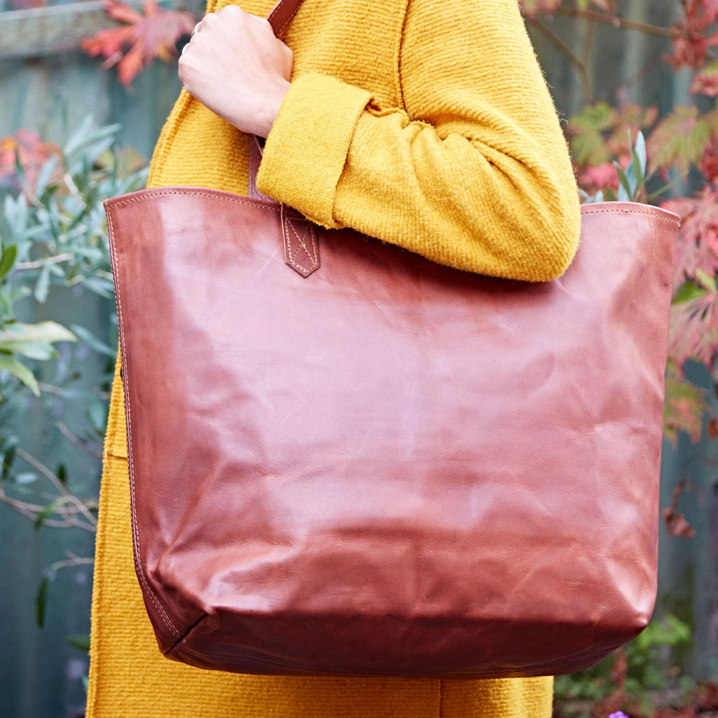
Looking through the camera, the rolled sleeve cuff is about 40 inches away.
